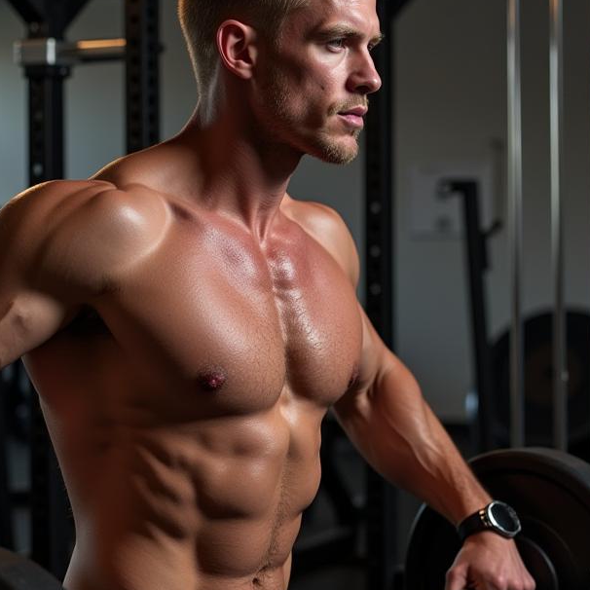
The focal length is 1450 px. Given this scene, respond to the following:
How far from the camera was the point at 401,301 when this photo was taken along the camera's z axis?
9160 millimetres

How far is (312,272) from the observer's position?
1881 mm

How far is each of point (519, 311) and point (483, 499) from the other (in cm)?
96

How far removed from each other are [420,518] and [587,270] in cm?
667

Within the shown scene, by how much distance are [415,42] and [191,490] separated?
7.55m

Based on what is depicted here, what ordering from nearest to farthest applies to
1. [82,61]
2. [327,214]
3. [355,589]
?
[327,214] < [82,61] < [355,589]

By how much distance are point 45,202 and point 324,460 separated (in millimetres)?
4367

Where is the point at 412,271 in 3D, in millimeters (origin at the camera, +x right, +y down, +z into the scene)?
(733, -149, 9144)

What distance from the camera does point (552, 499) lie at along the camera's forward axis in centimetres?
203

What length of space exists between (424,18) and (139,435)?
24.8 ft

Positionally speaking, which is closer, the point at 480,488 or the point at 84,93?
the point at 480,488

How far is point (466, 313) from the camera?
29.1 feet

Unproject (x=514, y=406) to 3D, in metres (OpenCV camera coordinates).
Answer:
(0.44, 0.22, 2.92)

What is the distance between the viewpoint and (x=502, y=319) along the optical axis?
891cm

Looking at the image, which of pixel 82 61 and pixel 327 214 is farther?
pixel 82 61

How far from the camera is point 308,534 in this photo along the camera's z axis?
5.94 m

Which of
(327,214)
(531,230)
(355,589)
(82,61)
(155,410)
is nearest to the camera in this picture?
(155,410)

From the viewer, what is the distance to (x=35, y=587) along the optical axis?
128 cm

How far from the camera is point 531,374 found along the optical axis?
7.69m

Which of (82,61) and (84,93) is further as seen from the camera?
(84,93)

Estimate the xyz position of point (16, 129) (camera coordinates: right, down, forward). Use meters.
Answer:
(-1.97, -1.16, 10.20)

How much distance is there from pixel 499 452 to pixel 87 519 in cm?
69

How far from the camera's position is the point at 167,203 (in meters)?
1.74
